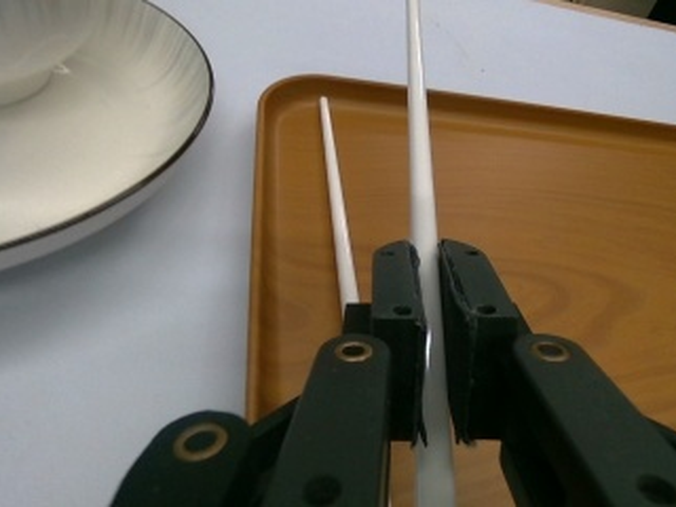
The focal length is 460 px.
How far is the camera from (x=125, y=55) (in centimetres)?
20.5

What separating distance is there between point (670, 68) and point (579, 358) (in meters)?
0.44

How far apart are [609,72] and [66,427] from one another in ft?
1.32

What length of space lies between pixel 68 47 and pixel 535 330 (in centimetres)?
19.1

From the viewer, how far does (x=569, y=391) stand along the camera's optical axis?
0.194ft

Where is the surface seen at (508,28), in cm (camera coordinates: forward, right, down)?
(35.9, 13.8, -18.2)

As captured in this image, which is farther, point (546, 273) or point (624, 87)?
point (624, 87)

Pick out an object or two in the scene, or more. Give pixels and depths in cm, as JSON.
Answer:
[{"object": "wooden tray", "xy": [615, 212], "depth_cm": 21.7}, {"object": "white plate", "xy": [89, 159], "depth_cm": 17.4}, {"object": "white chopstick", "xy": [417, 138], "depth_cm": 15.2}]

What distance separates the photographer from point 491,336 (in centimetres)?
7.4

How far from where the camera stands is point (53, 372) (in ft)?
0.42

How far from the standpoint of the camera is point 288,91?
0.719 ft

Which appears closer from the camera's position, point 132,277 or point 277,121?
point 132,277

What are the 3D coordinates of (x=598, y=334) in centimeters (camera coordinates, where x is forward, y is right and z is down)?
(16.4, 9.8, 3.1)

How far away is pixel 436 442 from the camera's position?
79mm

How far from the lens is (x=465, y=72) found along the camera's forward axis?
290 millimetres

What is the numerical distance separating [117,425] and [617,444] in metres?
0.12

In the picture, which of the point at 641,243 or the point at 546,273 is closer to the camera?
the point at 546,273

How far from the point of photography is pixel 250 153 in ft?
0.66
